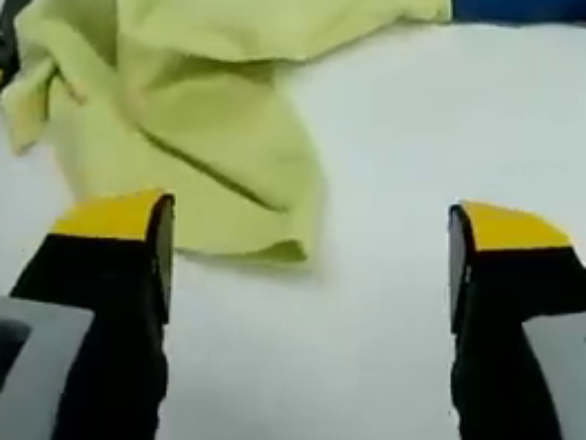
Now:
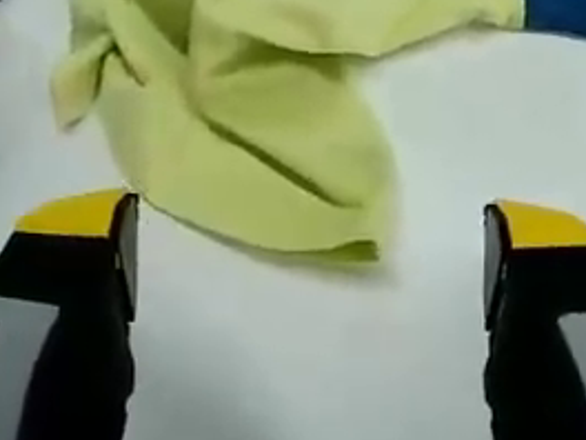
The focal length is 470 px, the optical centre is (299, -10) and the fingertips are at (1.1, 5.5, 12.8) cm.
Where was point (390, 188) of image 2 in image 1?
[316, 189]
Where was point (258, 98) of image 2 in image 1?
[191, 110]
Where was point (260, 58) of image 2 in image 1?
[195, 71]
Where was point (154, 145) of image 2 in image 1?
[98, 162]
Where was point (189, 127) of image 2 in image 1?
[130, 143]
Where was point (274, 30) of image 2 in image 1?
[204, 42]
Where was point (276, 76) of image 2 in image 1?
[209, 88]
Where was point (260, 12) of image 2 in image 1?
[191, 26]
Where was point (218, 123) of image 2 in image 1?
[157, 137]
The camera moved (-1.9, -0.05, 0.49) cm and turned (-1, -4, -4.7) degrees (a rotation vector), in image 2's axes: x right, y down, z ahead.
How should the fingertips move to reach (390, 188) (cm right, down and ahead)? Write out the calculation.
Same point in image 1: (316, 189)
Lens distortion: too large to triangulate
Depth by eye: about 15.1 cm
Right of the camera: about 3.2 cm
Down from the camera: about 6.9 cm
Offset = (right, down, depth) - fingertips = (3.2, 6.9, 15.1) - (1.1, 5.5, 12.8) = (2.1, 1.4, 2.3) cm
Would the fingertips close on that exact spot? no
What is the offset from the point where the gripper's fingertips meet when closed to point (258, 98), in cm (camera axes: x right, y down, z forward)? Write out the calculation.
Same point in image 1: (191, 110)
Lens distortion: too large to triangulate
Depth by eye: about 18.6 cm
Right of the camera = (x - centre x) * depth / focal length = (258 - 299) * 18.6 / 470 = -1.6 cm
Down from the camera = (y - centre y) * depth / focal length = (98 - (-10)) * 18.6 / 470 = 4.3 cm
Offset = (right, down, depth) - fingertips = (-1.6, 4.3, 18.6) - (1.1, 5.5, 12.8) = (-2.7, -1.2, 5.8) cm
Would the fingertips close on that exact spot? no
